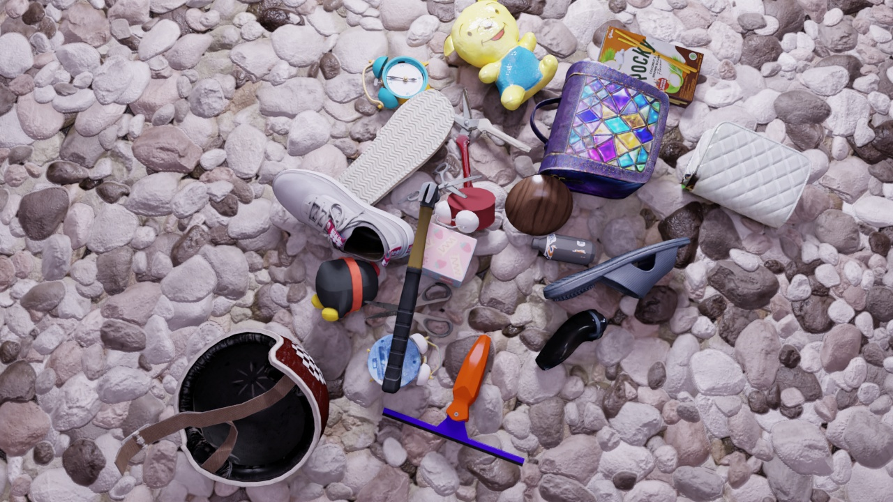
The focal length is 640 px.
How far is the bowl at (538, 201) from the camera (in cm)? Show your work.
Edge pixels: (504, 205), (573, 205)
Physical size parallel to the image plane: about 11.9 cm
Size in pixels = 573 - 504 = 69 px
Depth = focal length * physical size / size in pixels = 640 * 11.9 / 69 = 110.4 cm
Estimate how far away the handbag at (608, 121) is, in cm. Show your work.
Edge pixels: (530, 124), (666, 124)
Physical size parallel to the image plane: about 24.0 cm
Size in pixels = 666 - 530 = 136 px
Depth = focal length * physical size / size in pixels = 640 * 24.0 / 136 = 112.9 cm
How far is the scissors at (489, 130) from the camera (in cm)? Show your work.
Edge pixels: (462, 92), (529, 152)
Physical size parallel to the image plane: about 16.3 cm
Size in pixels = sqrt((529 - 462)^2 + (152 - 92)^2) = 90 px
Depth = focal length * physical size / size in pixels = 640 * 16.3 / 90 = 115.9 cm
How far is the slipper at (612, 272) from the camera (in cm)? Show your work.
Edge pixels: (543, 294), (690, 241)
Physical size parallel to the image plane: about 27.0 cm
Size in pixels = sqrt((690 - 543)^2 + (294 - 241)^2) = 156 px
Depth = focal length * physical size / size in pixels = 640 * 27.0 / 156 = 110.8 cm
